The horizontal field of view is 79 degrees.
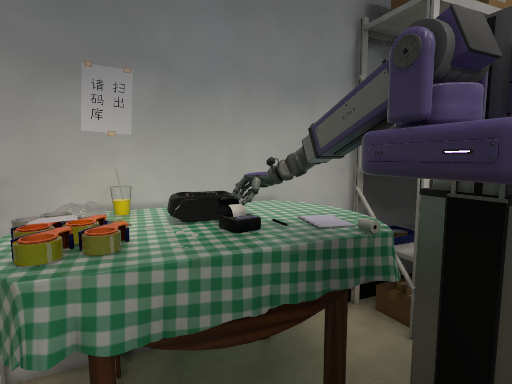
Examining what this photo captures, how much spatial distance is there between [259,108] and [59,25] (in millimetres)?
981

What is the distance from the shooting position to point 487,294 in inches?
25.59

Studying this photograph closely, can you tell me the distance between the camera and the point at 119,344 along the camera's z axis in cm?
69.1

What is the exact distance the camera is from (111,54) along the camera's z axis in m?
1.412

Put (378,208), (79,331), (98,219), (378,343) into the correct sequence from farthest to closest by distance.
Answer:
(378,208) → (378,343) → (98,219) → (79,331)

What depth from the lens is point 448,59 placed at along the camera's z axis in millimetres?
513

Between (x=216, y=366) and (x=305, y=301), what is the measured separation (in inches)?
33.33

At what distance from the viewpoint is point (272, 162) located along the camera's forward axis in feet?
3.156

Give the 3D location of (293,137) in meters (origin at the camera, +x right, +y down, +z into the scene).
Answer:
(0.222, -0.323, 1.841)

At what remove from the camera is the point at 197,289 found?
77.8 cm

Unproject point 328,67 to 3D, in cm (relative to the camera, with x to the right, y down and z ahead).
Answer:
(44.2, -75.8, 189.1)

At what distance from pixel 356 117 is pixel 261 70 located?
3.740ft

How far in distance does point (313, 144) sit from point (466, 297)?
1.665ft

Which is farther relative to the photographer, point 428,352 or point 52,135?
point 52,135

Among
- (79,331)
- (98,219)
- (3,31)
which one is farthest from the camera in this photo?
(3,31)

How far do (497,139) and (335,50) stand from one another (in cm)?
169.6

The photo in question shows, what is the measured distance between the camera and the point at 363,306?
6.833ft

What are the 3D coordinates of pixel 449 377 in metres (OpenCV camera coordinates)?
(0.459, 0.440, 0.736)

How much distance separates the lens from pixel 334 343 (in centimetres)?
110.0

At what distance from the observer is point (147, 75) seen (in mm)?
1482

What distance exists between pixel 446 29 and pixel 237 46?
1316 millimetres

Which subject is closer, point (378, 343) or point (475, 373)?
point (475, 373)

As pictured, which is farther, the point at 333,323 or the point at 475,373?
the point at 333,323
